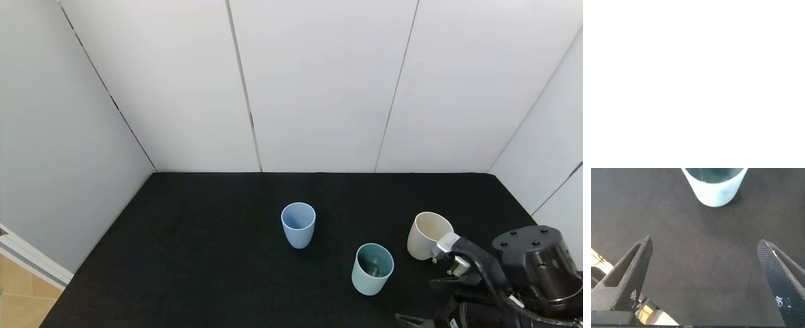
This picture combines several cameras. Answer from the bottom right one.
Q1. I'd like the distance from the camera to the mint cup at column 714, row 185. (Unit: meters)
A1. 0.140 meters

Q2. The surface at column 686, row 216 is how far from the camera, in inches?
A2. 9.4 inches

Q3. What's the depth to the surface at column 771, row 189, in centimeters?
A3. 22.3 centimeters

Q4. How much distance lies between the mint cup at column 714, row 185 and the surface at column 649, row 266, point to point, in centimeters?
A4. 17.5 centimeters

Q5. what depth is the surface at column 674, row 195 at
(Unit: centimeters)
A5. 23.9 centimeters

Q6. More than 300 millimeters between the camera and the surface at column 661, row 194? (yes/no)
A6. No

